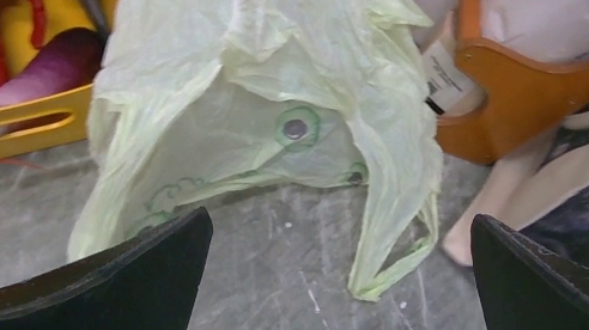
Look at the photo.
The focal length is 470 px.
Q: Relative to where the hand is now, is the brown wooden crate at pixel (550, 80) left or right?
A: right
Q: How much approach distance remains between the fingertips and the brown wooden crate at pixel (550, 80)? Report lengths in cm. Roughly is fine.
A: 27 centimeters
